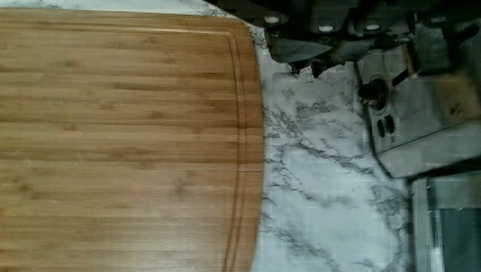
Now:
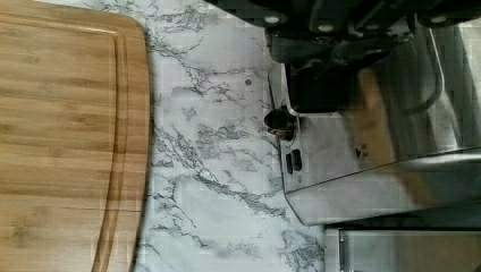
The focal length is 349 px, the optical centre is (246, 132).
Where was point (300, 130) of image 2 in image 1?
[390, 101]
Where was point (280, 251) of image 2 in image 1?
[371, 201]
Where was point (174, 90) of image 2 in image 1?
[273, 75]
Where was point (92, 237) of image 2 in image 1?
[229, 191]
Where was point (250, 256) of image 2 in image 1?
[346, 206]
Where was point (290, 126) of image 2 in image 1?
[382, 96]
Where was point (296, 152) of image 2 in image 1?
[388, 118]
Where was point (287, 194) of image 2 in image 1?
[379, 154]
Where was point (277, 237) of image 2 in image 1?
[368, 191]
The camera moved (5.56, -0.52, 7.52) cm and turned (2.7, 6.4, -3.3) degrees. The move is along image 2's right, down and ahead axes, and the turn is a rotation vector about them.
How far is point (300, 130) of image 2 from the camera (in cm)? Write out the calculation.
Match in image 1: (390, 101)
Lens distortion: small
With the camera's turn undone = (390, 101) rotated by (-2.7, -6.4, 3.3) degrees = (347, 125)
Shift in x = 347 - 300 = 47 px
Pixels from centre = 347 - 246 = 101 px
Depth = (focal length · move right - pixels from centre · move ahead) / shift = (349 · 5.56 - 101 · 7.52) / 47 = (1940.44 - 759.52) / 47 = 1180.92 / 47 = 25.1 cm
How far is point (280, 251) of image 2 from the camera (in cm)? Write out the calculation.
Match in image 1: (371, 201)
Lens distortion: small
With the camera's turn undone = (371, 201) rotated by (-2.7, -6.4, 3.3) degrees = (325, 222)
Shift in x = 325 - 280 = 45 px
Pixels from centre = 325 - 246 = 79 px
Depth = (focal length · move right - pixels from centre · move ahead) / shift = (349 · 5.56 - 79 · 7.52) / 45 = (1940.44 - 594.08) / 45 = 1346.36 / 45 = 29.9 cm
